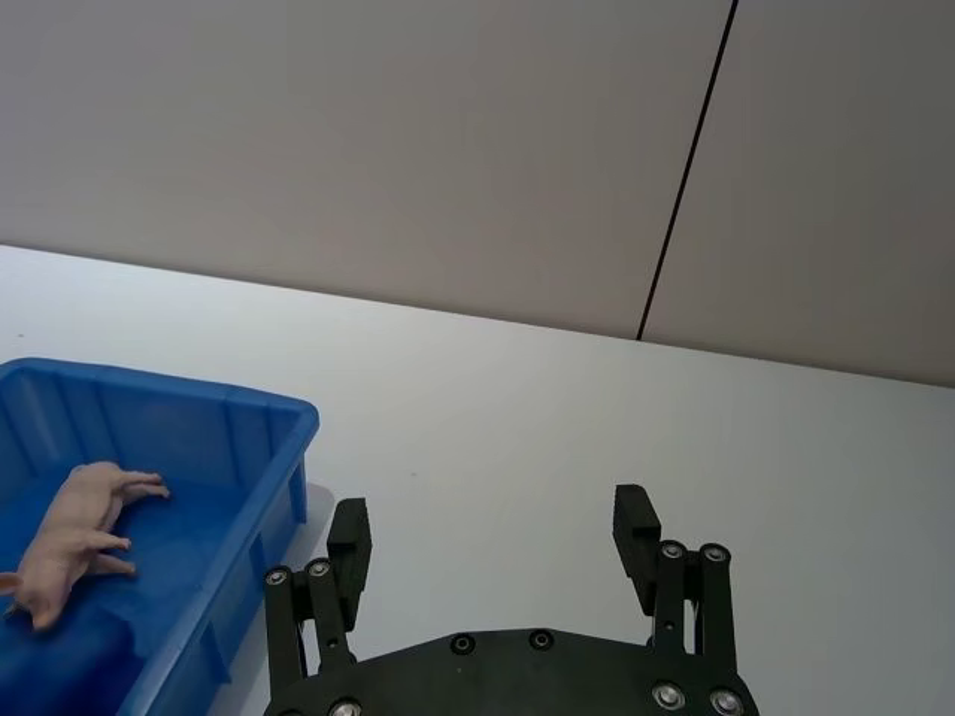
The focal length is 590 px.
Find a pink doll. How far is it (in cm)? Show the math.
Location: (76, 546)
Endpoints: (33, 623), (137, 472)
Size in pixels = √((137 - 33)² + (623 - 472)²) = 183 px
Actual size ≈ 8.5 cm
Depth = focal length × actual size / size in pixels = 590 × 8.5 / 183 = 27.4 cm
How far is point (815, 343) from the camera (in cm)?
53.7
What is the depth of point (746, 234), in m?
0.490
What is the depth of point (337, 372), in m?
0.469
